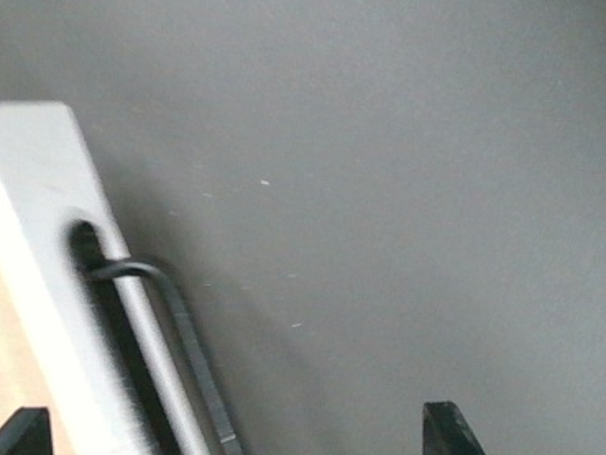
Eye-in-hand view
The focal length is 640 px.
Operator: Depth to the spot at pixel (183, 330), please. Roughly is fine.
Robot: 0.28 meters
Operator: At what distance from the camera does the spot at pixel (55, 81) appear? Roughly is fine.
Robot: 0.40 meters
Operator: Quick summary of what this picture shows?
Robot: A close wrist-camera view of a white-edged object with a black bar handle against a speckled grey surface.
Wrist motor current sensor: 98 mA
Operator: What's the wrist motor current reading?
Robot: 98 mA
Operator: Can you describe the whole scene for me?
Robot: A plain grey surface with a few small pale specks fills most of the view. On the left is a white piece with a dark slot and a curved black bar, with a patch of light tan beside it. Dark gripper tips poke in along the bottom edge.
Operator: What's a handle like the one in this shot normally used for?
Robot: It's normally gripped by hand to pull something open or move it.
